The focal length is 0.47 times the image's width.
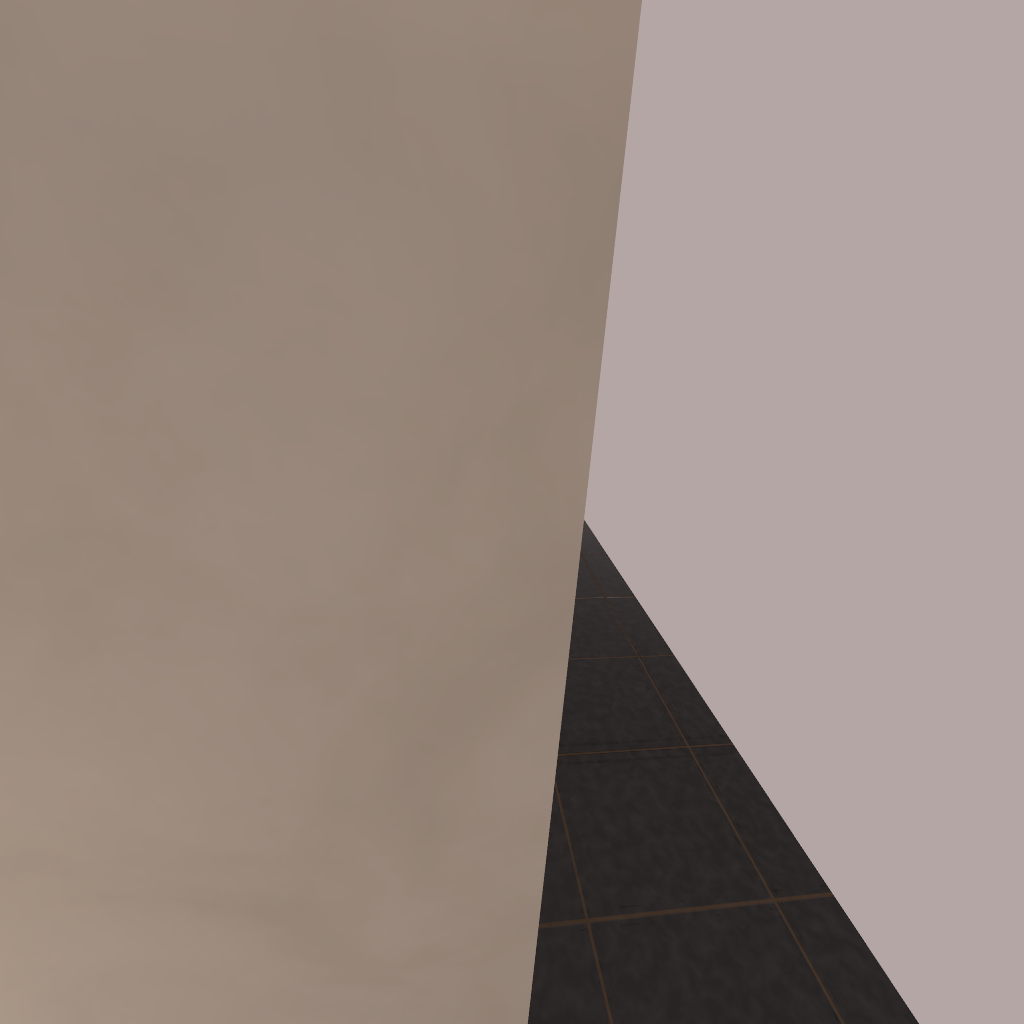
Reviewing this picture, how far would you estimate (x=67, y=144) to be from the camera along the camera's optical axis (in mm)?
311

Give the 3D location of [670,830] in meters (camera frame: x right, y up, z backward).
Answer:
(0.556, -1.116, -1.775)

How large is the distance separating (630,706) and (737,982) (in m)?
1.033

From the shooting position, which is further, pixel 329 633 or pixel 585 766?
pixel 585 766

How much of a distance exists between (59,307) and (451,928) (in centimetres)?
76.3

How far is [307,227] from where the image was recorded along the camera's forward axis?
34.3cm

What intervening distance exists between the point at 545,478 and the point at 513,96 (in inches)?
10.39

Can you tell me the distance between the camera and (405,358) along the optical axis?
0.382m

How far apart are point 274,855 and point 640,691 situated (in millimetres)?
2126

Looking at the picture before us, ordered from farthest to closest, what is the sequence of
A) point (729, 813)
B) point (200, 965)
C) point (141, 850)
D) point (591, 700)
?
1. point (591, 700)
2. point (729, 813)
3. point (200, 965)
4. point (141, 850)

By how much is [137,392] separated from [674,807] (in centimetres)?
208.7

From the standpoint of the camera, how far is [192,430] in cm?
38.2

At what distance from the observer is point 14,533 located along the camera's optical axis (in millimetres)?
394

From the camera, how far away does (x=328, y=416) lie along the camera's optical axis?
1.280 ft

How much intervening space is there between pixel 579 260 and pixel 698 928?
1871 millimetres

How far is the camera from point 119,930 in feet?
1.864

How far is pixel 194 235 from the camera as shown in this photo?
33.7cm

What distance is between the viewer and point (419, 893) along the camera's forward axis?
23.92 inches

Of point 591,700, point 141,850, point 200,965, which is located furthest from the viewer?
point 591,700

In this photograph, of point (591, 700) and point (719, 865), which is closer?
point (719, 865)

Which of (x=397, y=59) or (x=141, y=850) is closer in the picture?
(x=397, y=59)

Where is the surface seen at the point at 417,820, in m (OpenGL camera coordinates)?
(-0.105, -0.342, -0.562)

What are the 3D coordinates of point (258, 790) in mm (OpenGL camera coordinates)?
(-260, -285, -518)
